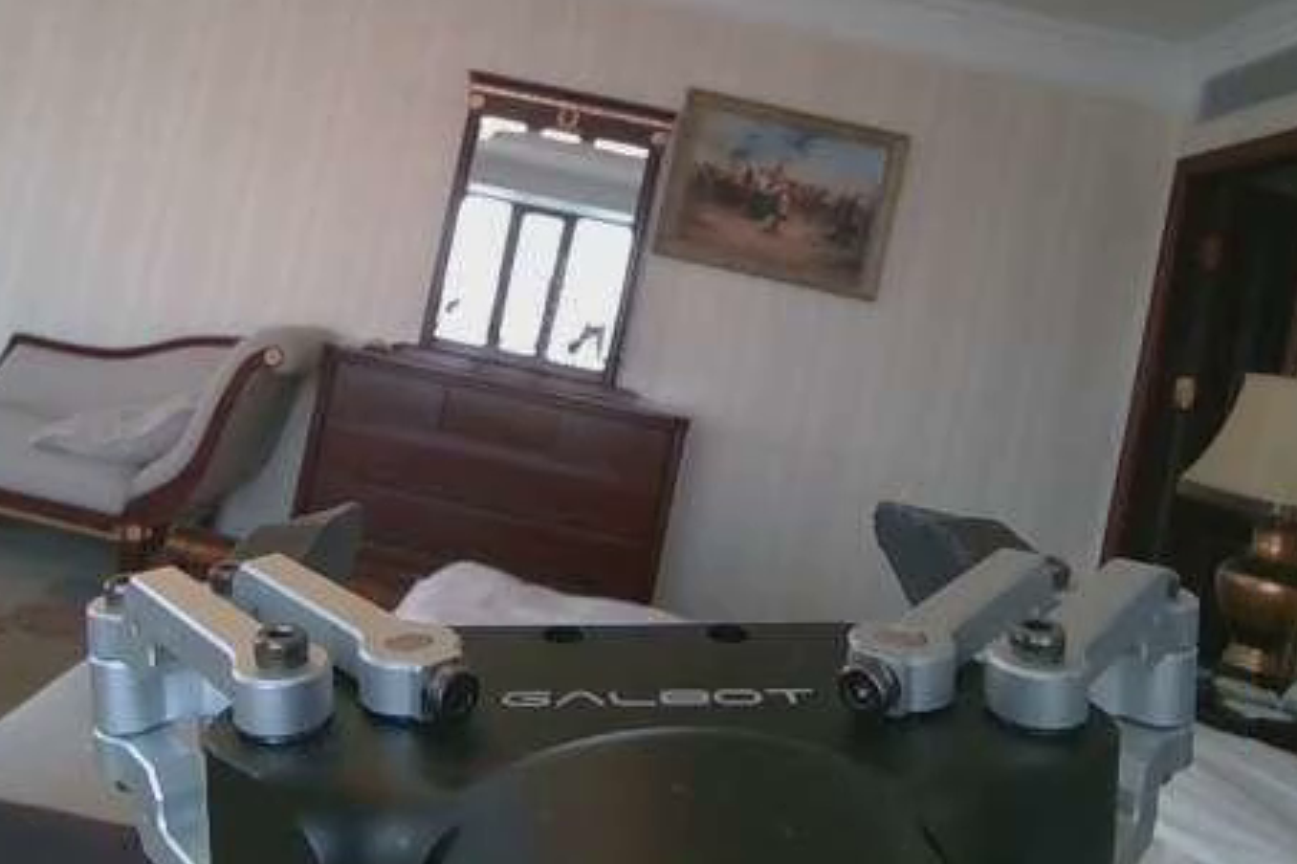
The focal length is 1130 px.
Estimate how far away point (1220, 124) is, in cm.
367.3
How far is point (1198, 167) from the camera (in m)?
3.71
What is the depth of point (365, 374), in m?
3.49
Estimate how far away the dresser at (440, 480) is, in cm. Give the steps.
Actual size ≈ 113.4 cm
Edge pixels: (304, 453), (664, 525)
Apparent size = √((664 − 304)² + (525 − 453)²) = 367 px
Depth = focal length × actual size / apparent size = 1130 × 113.4 / 367 = 349.2 cm
